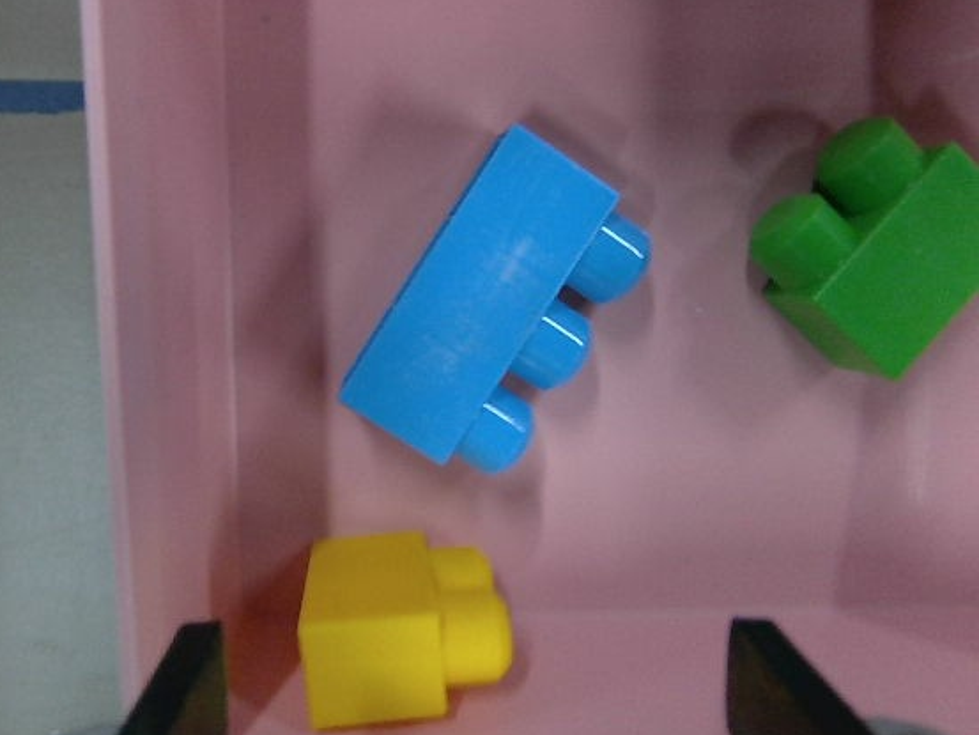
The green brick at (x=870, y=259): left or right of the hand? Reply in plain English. Relative to the gripper, the green brick at (x=870, y=259) is on the right.
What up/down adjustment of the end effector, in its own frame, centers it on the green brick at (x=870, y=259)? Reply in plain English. The TCP, moving up or down in the end effector's frame to center on the green brick at (x=870, y=259), needs to go 0.070 m up.
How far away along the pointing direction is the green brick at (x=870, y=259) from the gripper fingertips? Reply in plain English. The along-axis distance from the fingertips to the green brick at (x=870, y=259) works out to 0.101 m.
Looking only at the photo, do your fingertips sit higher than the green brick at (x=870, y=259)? No.
